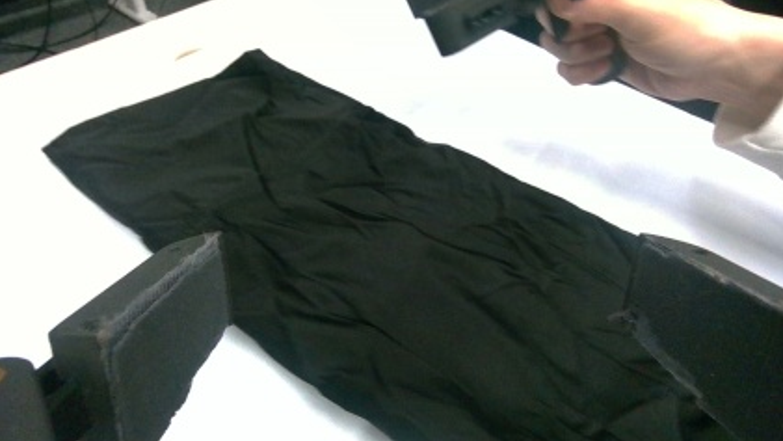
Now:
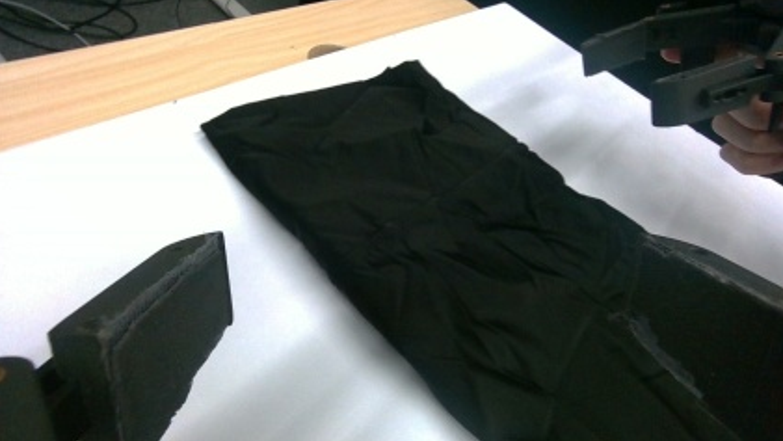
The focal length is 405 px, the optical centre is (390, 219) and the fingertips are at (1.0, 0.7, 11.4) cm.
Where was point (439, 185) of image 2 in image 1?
[276, 160]
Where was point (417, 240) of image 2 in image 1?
[235, 214]
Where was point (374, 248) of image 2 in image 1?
[190, 227]
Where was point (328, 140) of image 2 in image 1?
[168, 139]
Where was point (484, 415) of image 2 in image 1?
[298, 354]
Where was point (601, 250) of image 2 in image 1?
[443, 190]
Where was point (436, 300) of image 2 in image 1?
[252, 263]
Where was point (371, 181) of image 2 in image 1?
[205, 169]
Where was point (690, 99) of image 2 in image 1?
[458, 25]
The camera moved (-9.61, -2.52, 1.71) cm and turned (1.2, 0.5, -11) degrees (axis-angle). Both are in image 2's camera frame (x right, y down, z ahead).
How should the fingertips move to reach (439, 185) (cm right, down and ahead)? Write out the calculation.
Match in image 1: (276, 160)
Lens distortion: small
Without the rotation = (276, 160) rotated by (-1.2, -0.5, 11) degrees = (285, 148)
Disparity in x = 285 − 439 = -154 px
Pixels from centre = 285 − 390 = -105 px
Depth = (focal length × move right − pixels from centre × move ahead) / disparity = (405 × (-9.61) − (-105) × 1.71) / (-154) = (-3892.05 − (-179.55)) / (-154) = -3712.5 / (-154) = 24.1 cm
Right of the camera = (x − centre x) × depth / focal length = (439 − 390) × 24.1 / 405 = 2.9 cm
Down from the camera = (y − centre y) × depth / focal length = (185 − 219) × 24.1 / 405 = -2.0 cm
From the fingertips = (right, down, depth) − fingertips = (2.9, -2.0, 24.1) − (1.0, 0.7, 11.4) = (1.9, -2.7, 12.7) cm
Would closing now pinch that exact spot? no
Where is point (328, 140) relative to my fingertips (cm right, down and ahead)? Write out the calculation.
Match in image 1: (168, 139)
Lens distortion: small
Without the rotation = (168, 139) rotated by (-1.2, -0.5, 11) degrees = (183, 106)
Disparity in x = 183 − 328 = -145 px
Pixels from centre = 183 − 390 = -207 px
Depth = (focal length × move right − pixels from centre × move ahead) / disparity = (405 × (-9.61) − (-207) × 1.71) / (-145) = (-3892.05 − (-353.97)) / (-145) = -3538.08 / (-145) = 24.4 cm
Right of the camera = (x − centre x) × depth / focal length = (328 − 390) × 24.4 / 405 = -3.7 cm
Down from the camera = (y − centre y) × depth / focal length = (140 − 219) × 24.4 / 405 = -4.8 cm
From the fingertips = (right, down, depth) − fingertips = (-3.7, -4.8, 24.4) − (1.0, 0.7, 11.4) = (-4.7, -5.5, 13.0) cm
Would closing now pinch that exact spot? no
